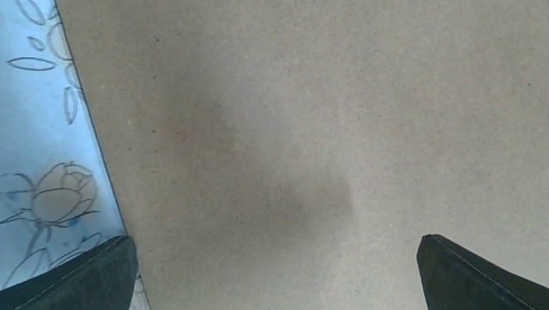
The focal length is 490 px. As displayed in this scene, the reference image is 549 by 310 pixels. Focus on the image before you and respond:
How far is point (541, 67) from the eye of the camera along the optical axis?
0.753ft

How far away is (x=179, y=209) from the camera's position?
0.158m

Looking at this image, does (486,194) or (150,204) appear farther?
(486,194)

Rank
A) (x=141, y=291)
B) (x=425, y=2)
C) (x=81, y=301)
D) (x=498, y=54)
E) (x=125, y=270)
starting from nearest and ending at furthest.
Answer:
(x=81, y=301)
(x=125, y=270)
(x=141, y=291)
(x=425, y=2)
(x=498, y=54)

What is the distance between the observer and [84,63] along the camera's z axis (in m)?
0.139

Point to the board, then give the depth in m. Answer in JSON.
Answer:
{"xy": [393, 73], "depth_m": 0.189}

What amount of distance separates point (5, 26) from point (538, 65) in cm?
22.0

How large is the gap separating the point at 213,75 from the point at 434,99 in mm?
97

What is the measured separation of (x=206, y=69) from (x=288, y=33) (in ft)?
0.103

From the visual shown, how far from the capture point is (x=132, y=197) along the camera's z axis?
15.0 cm

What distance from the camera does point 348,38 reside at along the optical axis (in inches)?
6.97

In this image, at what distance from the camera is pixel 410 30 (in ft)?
0.624

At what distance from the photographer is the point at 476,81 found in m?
0.211

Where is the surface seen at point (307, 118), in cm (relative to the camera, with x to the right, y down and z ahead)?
(1.2, -1.3, 17.3)

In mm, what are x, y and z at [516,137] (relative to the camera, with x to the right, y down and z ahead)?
(116, -8, 228)

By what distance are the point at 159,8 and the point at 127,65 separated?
19 millimetres

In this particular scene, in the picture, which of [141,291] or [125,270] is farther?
[141,291]

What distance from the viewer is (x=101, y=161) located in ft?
0.475
